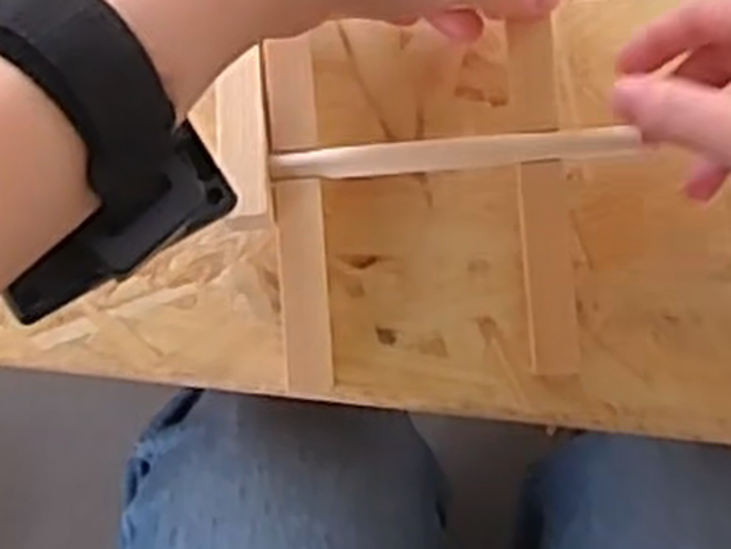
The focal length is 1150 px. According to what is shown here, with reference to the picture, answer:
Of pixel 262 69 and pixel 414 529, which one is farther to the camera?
pixel 414 529

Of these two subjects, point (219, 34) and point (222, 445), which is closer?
point (219, 34)

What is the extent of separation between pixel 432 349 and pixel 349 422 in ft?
0.271

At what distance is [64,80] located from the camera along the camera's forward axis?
0.256 meters

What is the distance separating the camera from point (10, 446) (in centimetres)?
90.8

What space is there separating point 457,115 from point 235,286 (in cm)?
9.9

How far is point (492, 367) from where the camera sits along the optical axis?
1.291 ft

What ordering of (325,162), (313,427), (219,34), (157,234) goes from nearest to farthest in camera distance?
(219,34), (157,234), (325,162), (313,427)

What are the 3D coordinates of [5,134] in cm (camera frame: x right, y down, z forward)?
(-7.6, -3.0, 24.6)

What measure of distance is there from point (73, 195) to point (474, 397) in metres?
0.171

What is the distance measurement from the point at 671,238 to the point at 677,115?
3.13 inches

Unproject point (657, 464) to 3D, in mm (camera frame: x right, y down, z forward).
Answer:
(121, 78, 473)

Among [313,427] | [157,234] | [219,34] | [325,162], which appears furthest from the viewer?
[313,427]

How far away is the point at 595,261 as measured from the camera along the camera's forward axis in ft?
1.312

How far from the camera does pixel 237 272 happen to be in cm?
40.0

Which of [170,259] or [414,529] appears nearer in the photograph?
[170,259]

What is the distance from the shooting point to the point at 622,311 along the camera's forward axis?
0.396m

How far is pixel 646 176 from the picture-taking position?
40.4cm

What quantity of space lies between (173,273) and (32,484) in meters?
0.570

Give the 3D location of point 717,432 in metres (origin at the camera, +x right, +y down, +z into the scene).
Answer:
(0.120, 0.054, 0.391)

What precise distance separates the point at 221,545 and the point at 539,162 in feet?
0.644

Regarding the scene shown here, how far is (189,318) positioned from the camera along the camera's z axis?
39.7 cm

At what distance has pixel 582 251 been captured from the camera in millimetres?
400
